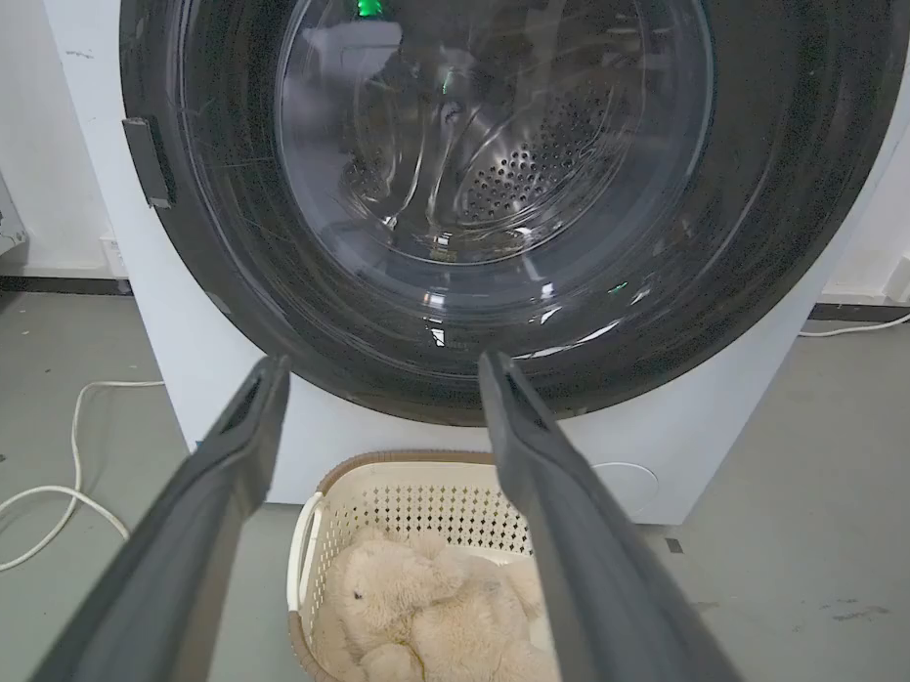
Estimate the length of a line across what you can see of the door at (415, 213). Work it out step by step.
Physical size ≈ 47.3 cm
Opposite edges: (157, 213), (846, 213)
Size in the image = 846 − 157 = 689 px
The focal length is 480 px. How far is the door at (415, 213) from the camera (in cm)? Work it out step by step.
Depth = focal length × physical size ÷ size in the image = 480 × 47.3 ÷ 689 = 33.0 cm
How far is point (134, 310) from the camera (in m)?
1.059
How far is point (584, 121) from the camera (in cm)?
36.1
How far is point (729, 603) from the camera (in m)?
0.537
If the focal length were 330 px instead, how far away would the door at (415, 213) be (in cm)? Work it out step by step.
Depth = focal length × physical size ÷ size in the image = 330 × 47.3 ÷ 689 = 22.7 cm
